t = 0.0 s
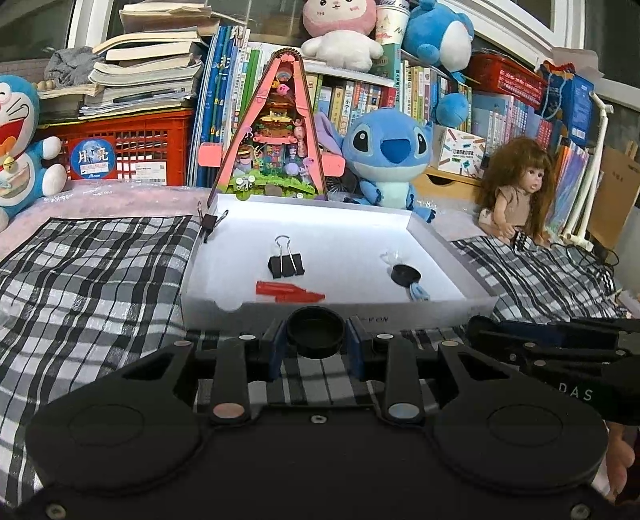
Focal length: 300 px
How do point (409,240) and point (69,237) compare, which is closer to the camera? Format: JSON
{"estimate": "point (69,237)"}
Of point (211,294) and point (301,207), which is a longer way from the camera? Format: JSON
{"estimate": "point (301,207)"}
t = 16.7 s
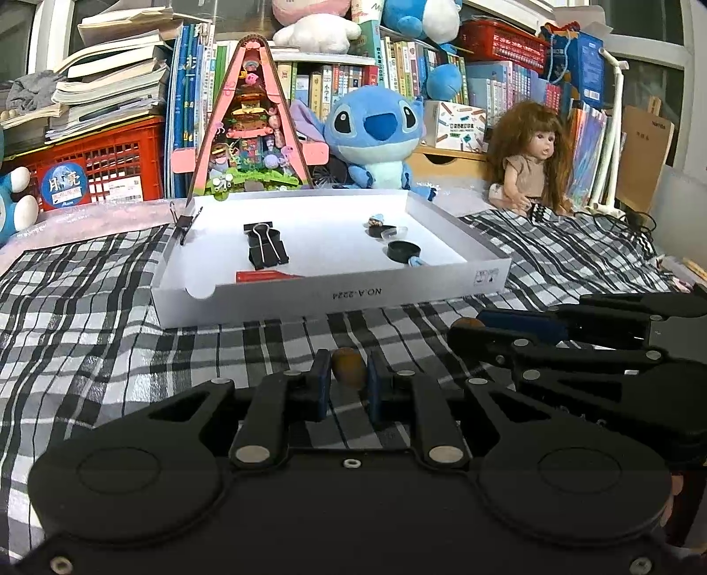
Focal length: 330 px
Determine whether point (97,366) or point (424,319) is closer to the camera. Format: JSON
{"estimate": "point (97,366)"}
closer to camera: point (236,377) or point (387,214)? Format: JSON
{"estimate": "point (236,377)"}
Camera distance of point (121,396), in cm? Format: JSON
{"estimate_cm": 15.0}
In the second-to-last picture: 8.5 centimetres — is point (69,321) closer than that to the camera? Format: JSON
{"estimate": false}
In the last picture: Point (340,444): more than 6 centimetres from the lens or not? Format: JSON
{"estimate": true}
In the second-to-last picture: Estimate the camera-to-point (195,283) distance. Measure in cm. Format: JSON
{"estimate_cm": 24.4}
